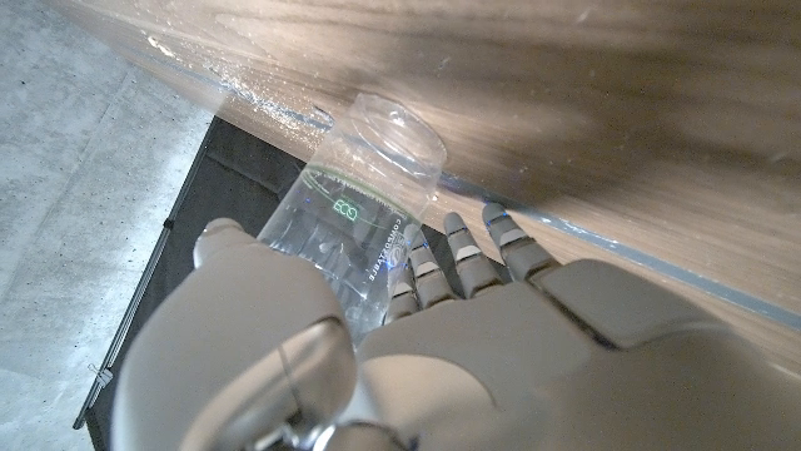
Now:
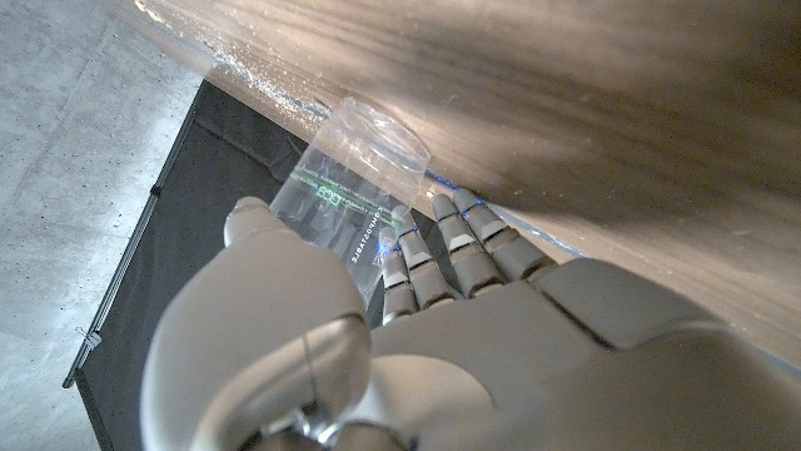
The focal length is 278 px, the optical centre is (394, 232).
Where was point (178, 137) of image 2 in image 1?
[190, 171]
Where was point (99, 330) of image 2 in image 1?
[111, 366]
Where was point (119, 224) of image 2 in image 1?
[133, 259]
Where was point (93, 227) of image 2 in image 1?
[108, 262]
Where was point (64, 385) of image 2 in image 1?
[74, 426]
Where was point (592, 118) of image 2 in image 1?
[593, 42]
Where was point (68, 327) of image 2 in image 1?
[81, 365]
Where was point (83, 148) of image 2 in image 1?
[101, 187]
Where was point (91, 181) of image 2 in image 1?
[108, 217]
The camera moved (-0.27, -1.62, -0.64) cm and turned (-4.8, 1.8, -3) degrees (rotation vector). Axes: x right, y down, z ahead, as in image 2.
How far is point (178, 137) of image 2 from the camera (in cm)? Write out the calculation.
In image 1: (190, 171)
Lens distortion: small
Corrected for the turn = (190, 171) rotated by (4.8, -1.8, 3) degrees = (175, 133)
Shift in y = 133 - 137 = -4 px, too small to triangulate
Depth by eye ≈ 82.5 cm
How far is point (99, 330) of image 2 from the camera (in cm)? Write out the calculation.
In image 1: (111, 366)
Lens distortion: small, but non-square pixels can throw off triangulation
Depth by eye ≈ 81.8 cm
